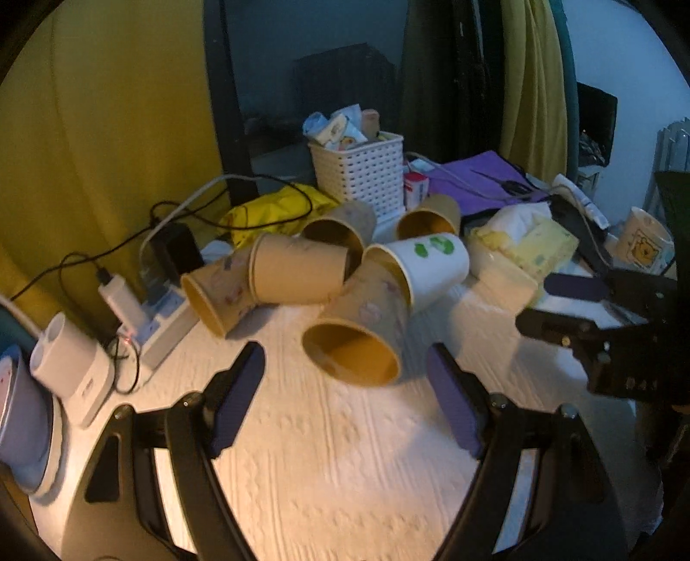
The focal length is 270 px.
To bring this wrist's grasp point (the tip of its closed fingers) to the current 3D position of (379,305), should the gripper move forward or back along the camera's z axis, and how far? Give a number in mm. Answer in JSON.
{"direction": "forward", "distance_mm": 37}

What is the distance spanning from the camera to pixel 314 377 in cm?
20.2

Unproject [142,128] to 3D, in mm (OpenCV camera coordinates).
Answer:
(-196, -147, 170)

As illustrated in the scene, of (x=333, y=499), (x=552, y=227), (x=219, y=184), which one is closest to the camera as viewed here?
(x=333, y=499)

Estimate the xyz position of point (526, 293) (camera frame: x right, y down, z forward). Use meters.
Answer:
(0.169, 0.013, 0.201)

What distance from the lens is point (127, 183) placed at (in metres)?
0.19

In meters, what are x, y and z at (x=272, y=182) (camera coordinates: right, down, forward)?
(-0.106, -0.145, 0.369)

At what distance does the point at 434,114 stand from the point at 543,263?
0.88 meters

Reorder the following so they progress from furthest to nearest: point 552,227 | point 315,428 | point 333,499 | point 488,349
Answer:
point 552,227 → point 488,349 → point 315,428 → point 333,499

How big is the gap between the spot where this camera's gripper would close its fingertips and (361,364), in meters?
0.07

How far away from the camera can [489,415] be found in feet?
0.22

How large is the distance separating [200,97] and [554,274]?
1.204 ft

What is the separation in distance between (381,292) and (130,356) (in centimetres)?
27.6

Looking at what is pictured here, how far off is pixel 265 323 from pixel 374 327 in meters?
0.14

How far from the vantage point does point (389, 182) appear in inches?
12.95

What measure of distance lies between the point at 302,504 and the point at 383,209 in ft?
1.11

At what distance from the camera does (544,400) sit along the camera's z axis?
150 millimetres

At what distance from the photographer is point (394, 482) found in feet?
0.44

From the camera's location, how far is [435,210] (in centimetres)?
24.0

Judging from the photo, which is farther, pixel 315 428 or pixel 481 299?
pixel 481 299

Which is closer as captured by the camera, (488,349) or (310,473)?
(310,473)

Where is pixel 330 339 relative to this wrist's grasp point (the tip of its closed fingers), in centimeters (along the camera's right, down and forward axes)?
(-0.9, 1.2, 7.0)

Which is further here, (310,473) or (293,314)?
(293,314)

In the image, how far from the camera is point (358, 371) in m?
0.20

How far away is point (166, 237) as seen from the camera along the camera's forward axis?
222 millimetres

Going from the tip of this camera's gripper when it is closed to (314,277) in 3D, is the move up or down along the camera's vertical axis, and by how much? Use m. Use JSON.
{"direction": "up", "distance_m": 0.036}

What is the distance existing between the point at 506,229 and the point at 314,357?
0.20 metres
